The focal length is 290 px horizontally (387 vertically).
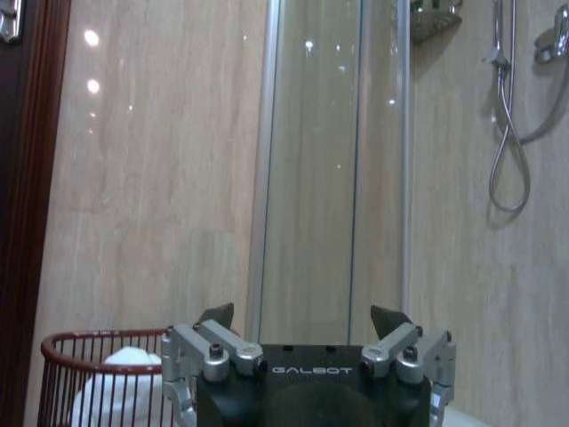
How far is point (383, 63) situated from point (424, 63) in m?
0.975

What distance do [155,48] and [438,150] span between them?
113.2 centimetres

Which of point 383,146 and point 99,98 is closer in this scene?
point 383,146

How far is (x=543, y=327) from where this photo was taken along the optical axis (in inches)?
36.11

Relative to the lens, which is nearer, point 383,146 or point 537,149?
point 383,146

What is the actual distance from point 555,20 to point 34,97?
1.464m

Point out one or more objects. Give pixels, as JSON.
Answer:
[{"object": "hamper", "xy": [63, 355]}]

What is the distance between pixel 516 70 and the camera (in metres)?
1.067

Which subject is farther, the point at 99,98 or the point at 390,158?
the point at 99,98

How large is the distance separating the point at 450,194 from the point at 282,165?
2.556 ft

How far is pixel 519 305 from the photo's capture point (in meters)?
0.971

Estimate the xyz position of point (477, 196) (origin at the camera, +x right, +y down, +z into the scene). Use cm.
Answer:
(73.0, -6.2, 111.5)

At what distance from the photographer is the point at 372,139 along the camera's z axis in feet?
1.881

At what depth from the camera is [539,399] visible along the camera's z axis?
0.906 m

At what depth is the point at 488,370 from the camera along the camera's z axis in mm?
1017

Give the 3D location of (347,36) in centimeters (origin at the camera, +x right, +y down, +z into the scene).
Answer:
(13.5, -31.3, 66.8)

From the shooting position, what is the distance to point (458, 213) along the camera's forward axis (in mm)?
1166

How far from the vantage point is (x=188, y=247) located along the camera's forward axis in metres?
0.750
